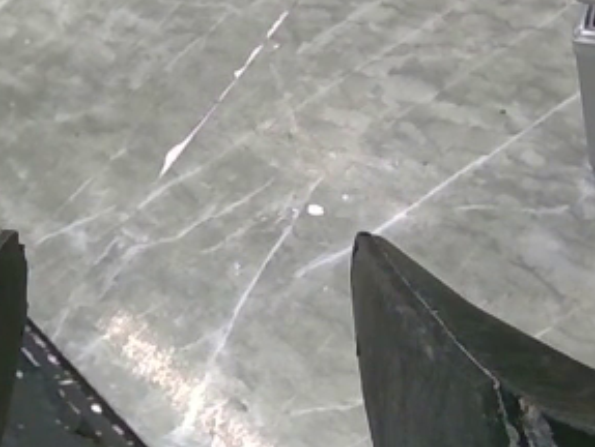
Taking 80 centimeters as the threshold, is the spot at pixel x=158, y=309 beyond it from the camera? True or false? False
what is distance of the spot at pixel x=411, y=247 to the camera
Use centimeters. It's roughly 36.6 centimeters from the lens.
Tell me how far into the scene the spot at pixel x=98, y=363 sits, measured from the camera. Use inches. Roughly 15.8 inches from the viewpoint.
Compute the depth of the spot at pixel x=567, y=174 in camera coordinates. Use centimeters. Roughly 35.3 centimeters from the viewpoint.
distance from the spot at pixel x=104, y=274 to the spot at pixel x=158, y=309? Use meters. It's about 0.039 meters.
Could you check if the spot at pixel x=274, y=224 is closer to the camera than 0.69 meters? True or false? True
